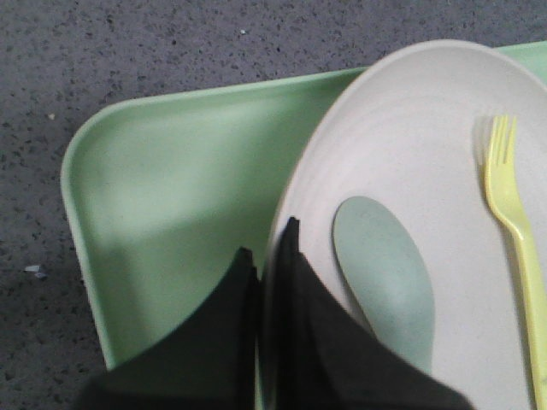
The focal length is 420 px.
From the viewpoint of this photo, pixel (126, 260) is 16.9 cm away.
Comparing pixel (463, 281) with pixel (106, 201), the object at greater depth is pixel (463, 281).
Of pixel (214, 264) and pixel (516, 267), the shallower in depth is pixel (214, 264).
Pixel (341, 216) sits 17.8 cm from the camera.
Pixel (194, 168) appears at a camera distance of 19.1 cm.
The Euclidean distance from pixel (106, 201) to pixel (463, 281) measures 17.5 cm.
